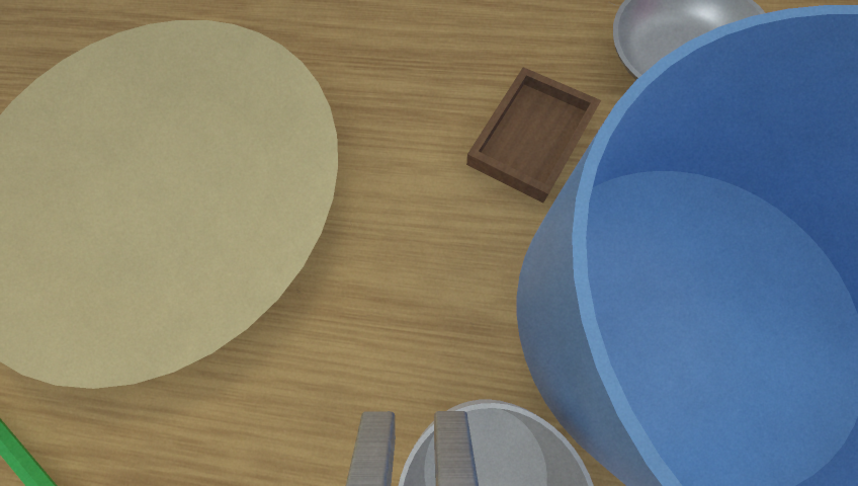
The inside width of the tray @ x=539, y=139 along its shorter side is 1.7 in.
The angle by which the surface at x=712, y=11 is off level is 41°.
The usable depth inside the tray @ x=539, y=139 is 0.3 in.
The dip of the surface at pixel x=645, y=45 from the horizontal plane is 1°.
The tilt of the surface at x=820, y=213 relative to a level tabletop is 88°.
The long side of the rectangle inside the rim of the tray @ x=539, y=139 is 2.4 in.
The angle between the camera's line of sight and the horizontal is 73°.
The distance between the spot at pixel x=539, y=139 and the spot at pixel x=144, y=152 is 9.9 in.
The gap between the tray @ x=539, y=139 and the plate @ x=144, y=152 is 2.9 in.
